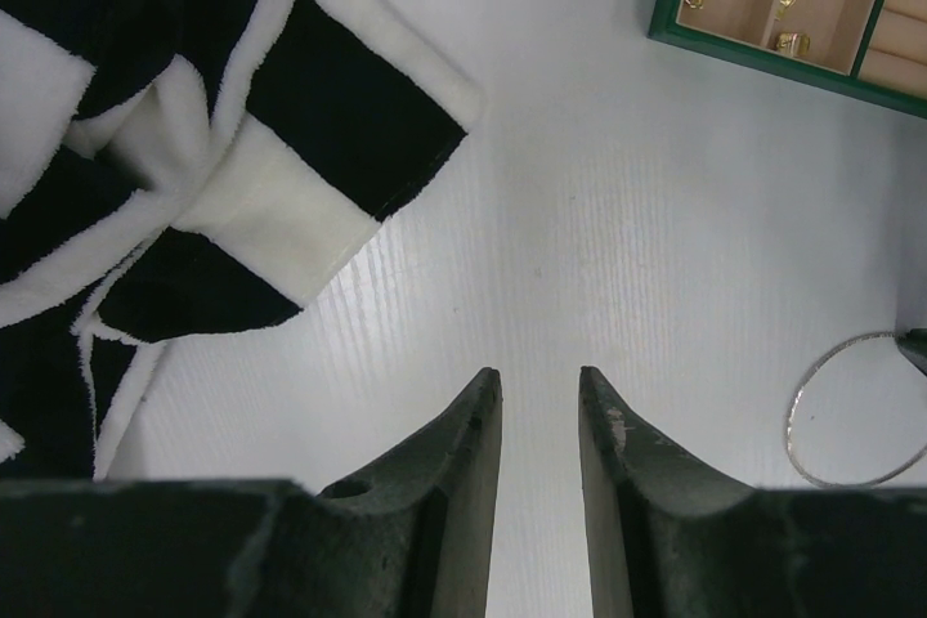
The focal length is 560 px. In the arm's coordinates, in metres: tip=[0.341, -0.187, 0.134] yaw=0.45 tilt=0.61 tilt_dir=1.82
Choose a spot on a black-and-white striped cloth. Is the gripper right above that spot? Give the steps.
Black-and-white striped cloth: at (186, 193)
Where the gripper would land: (504, 276)
Error right in the image: about -0.115 m
Error up in the image: about 0.044 m
Image right, in the arm's axes = (cos(yaw), sin(yaw)) = (cos(0.45), sin(0.45)) = (0.900, 0.435)
Image up, in the arm's axes = (-sin(yaw), cos(yaw)) = (-0.435, 0.900)
Move = error right * image right + error up * image up = -0.115 * (0.900, 0.435) + 0.044 * (-0.435, 0.900) = (-0.123, -0.010) m
New position = tip + move = (0.341, -0.187) + (-0.123, -0.010) = (0.218, -0.197) m
Distance to move = sqrt((-0.123)^2 + (-0.010)^2) = 0.123 m
Lined up (within 0.02 m)? 0.123 >= 0.02, so no
